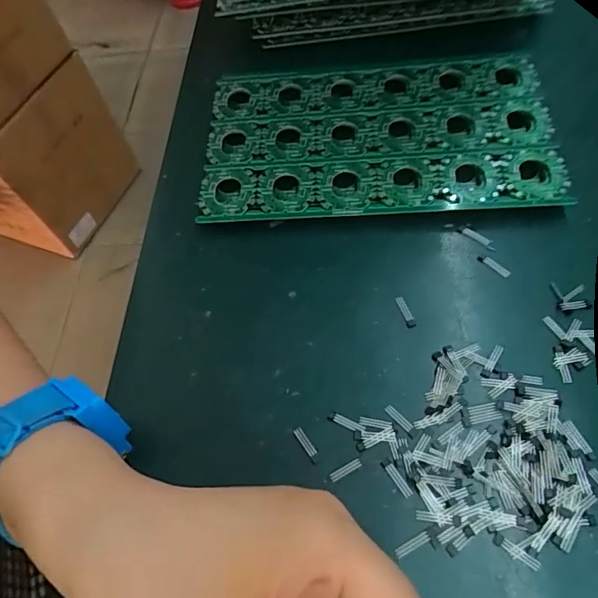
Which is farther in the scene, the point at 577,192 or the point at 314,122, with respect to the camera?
the point at 314,122

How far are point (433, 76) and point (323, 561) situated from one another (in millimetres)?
295

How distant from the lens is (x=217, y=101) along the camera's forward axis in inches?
12.78

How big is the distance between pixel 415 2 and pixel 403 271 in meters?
0.21

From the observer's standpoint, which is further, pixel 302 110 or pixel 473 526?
pixel 302 110

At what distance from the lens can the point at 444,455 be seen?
20.7cm

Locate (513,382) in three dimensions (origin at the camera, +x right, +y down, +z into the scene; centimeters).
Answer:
(9.8, 3.8, 22.1)

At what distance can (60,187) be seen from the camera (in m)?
1.11

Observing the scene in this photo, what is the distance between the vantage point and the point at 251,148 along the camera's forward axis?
0.992 feet

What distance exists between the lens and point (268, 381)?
0.23 metres

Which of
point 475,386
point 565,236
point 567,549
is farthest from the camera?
point 565,236

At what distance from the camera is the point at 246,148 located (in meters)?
0.30

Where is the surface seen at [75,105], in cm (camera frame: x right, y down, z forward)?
(-48.0, -41.6, 104.1)

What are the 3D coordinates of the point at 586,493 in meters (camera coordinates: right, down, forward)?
(0.115, 0.078, 0.194)

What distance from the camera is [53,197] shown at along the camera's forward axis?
1.10 m

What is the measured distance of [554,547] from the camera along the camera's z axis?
0.19 meters

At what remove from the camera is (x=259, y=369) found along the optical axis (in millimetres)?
237

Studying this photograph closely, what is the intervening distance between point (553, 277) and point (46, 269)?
3.958 feet

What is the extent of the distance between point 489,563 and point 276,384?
0.11 metres

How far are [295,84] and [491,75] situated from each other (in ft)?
0.42

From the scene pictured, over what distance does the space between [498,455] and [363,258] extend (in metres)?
0.12

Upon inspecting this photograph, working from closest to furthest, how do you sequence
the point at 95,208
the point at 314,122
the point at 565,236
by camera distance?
the point at 565,236
the point at 314,122
the point at 95,208

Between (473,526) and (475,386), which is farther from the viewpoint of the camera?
(475,386)
